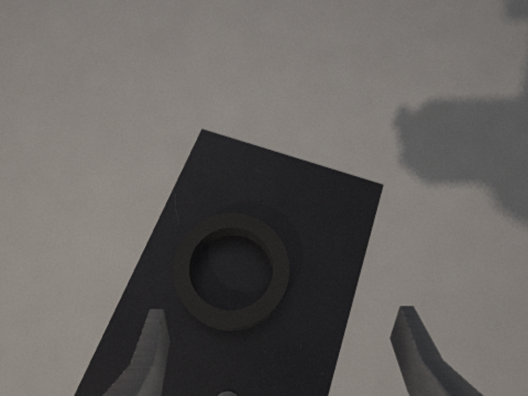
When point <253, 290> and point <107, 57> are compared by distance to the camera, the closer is point <253, 290>.
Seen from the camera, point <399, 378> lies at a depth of 364 mm.
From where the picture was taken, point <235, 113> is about 469 mm away.
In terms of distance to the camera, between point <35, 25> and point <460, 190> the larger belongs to point <35, 25>.
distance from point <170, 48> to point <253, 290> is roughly 313 mm
